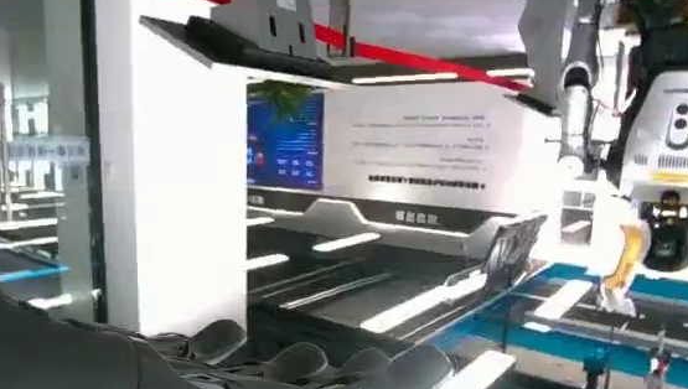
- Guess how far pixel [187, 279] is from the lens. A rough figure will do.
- Pixel [187, 279] sits about 365 cm away.
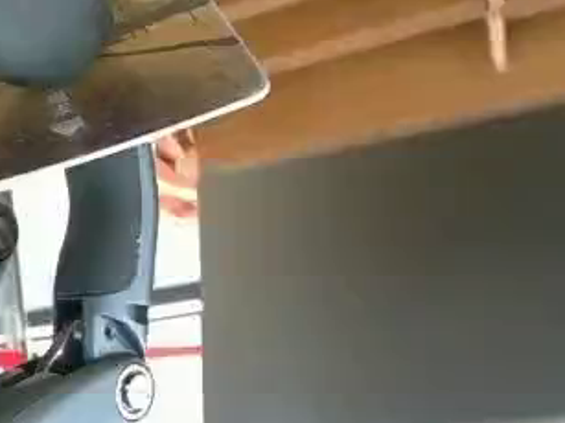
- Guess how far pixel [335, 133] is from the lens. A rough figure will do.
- Pixel [335, 133] sits about 27 cm away.
